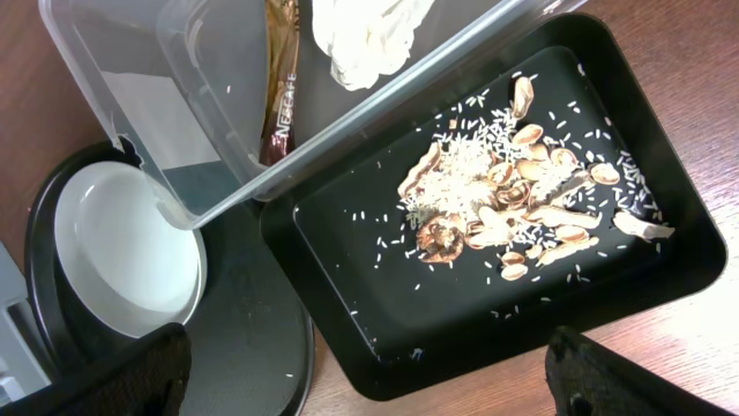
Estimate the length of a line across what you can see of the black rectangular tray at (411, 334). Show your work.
Physical size ≈ 28.0 cm
Edge pixels: (313, 318), (661, 128)
Size in pixels = √((661 − 313)² + (318 − 128)²) = 396 px
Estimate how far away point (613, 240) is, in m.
0.266
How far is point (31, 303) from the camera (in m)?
0.439
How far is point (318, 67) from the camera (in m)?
0.292
